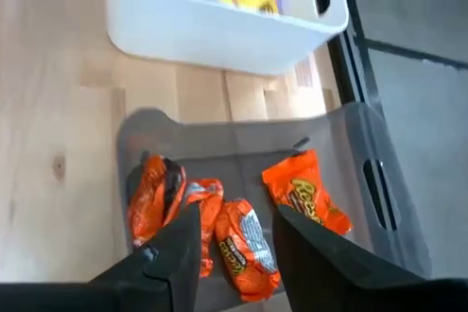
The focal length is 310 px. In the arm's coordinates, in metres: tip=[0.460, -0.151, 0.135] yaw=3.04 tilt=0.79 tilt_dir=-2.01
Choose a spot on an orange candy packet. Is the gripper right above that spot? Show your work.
Orange candy packet: at (204, 189)
Spot straight below the gripper: (169, 255)
Error right in the picture ≈ 0.018 m
Error up in the picture ≈ 0.046 m
Picture right, in the arm's axes = (cos(yaw), sin(yaw)) = (cos(3.04), sin(3.04)) = (-0.995, 0.101)
Picture up, in the arm's axes = (-sin(yaw), cos(yaw)) = (-0.101, -0.995)
Move = error right × picture right + error up × picture up = 0.018 × (-0.995, 0.101) + 0.046 × (-0.101, -0.995) = (-0.023, -0.044) m
Goal = tip + move = (0.460, -0.151) + (-0.023, -0.044) = (0.437, -0.195) m
Length of the move = √((-0.023)² + (-0.044)²) = 0.050 m
Lined up (within 0.02 m)? 0.050 ≥ 0.02, so no
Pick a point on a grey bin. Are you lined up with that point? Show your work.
Grey bin: at (226, 151)
Spot straight below the gripper: (169, 255)
Error right in the picture ≈ 0.041 m
Error up in the picture ≈ 0.086 m
Picture right, in the arm's axes = (cos(yaw), sin(yaw)) = (cos(3.04), sin(3.04)) = (-0.995, 0.101)
Picture up, in the arm's axes = (-sin(yaw), cos(yaw)) = (-0.101, -0.995)
Move = error right × picture right + error up × picture up = 0.041 × (-0.995, 0.101) + 0.086 × (-0.101, -0.995) = (-0.049, -0.081) m
Goal = tip + move = (0.460, -0.151) + (-0.049, -0.081) = (0.411, -0.232) m
Length of the move = √((-0.049)² + (-0.081)²) = 0.095 m
Lined up (within 0.02 m)? 0.095 ≥ 0.02, so no
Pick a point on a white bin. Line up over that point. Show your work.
White bin: at (202, 32)
Spot straight below the gripper: (169, 255)
Error right in the picture ≈ 0.004 m
Error up in the picture ≈ 0.159 m
Picture right, in the arm's axes = (cos(yaw), sin(yaw)) = (cos(3.04), sin(3.04)) = (-0.995, 0.101)
Picture up, in the arm's axes = (-sin(yaw), cos(yaw)) = (-0.101, -0.995)
Move = error right × picture right + error up × picture up = 0.004 × (-0.995, 0.101) + 0.159 × (-0.101, -0.995) = (-0.020, -0.158) m
Goal = tip + move = (0.460, -0.151) + (-0.020, -0.158) = (0.440, -0.309) m
Length of the move = √((-0.020)² + (-0.158)²) = 0.159 m
Already lined up (within 0.02 m)? 0.159 ≥ 0.02, so no
